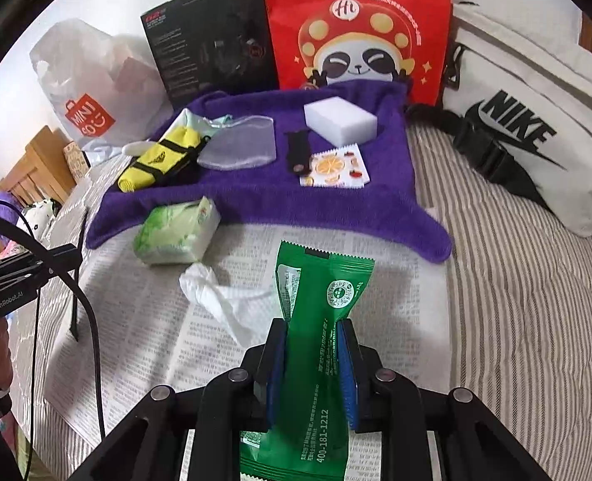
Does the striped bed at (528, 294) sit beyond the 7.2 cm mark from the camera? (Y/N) Y
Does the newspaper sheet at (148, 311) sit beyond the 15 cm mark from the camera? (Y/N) Y
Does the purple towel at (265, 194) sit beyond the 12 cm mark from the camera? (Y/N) Y
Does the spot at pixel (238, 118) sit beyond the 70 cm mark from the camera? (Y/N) N
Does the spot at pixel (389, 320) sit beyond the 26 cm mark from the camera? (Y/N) N
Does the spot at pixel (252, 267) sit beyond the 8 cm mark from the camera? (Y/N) Y
